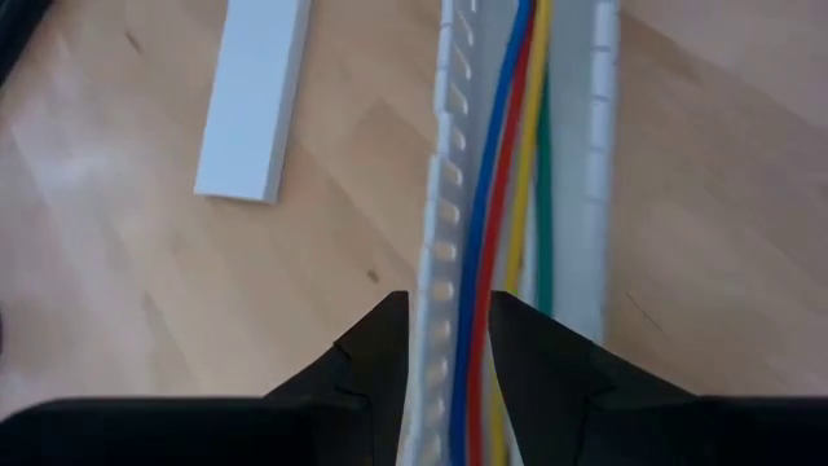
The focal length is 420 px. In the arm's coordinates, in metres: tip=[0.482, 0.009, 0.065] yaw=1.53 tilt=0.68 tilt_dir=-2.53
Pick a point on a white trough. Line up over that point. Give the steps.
White trough: pixel (589, 154)
Going straight down, the gripper lands at: (510, 310)
Gap right in the picture ≈ 0.032 m
Gap up in the picture ≈ 0.056 m
Picture right, in the arm's axes = (cos(yaw), sin(yaw)) = (cos(1.53), sin(1.53)) = (0.041, 0.999)
Picture up, in the arm's axes = (-sin(yaw), cos(yaw)) = (-0.999, 0.041)
Move = gap right × picture right + gap up × picture up = 0.032 × (0.041, 0.999) + 0.056 × (-0.999, 0.041) = (-0.055, 0.034) m
New position = tip + move = (0.482, 0.009) + (-0.055, 0.034) = (0.427, 0.043) m
Distance to move = √((-0.055)² + 0.034²) = 0.065 m
Lined up before moving (within 0.02 m)? 0.065 ≥ 0.02, so no
